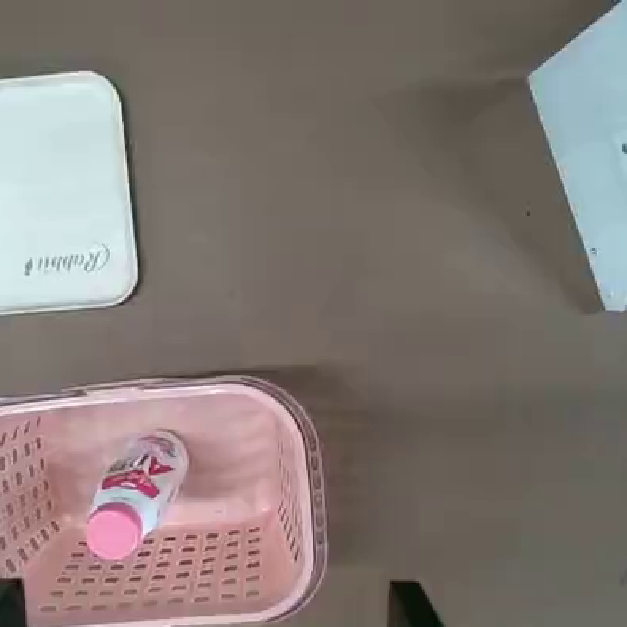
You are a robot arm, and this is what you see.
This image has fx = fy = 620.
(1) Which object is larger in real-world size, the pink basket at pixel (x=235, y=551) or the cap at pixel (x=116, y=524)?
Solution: the pink basket
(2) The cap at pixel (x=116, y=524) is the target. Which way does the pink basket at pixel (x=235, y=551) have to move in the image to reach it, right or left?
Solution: left
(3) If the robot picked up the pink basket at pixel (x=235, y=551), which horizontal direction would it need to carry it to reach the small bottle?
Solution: left
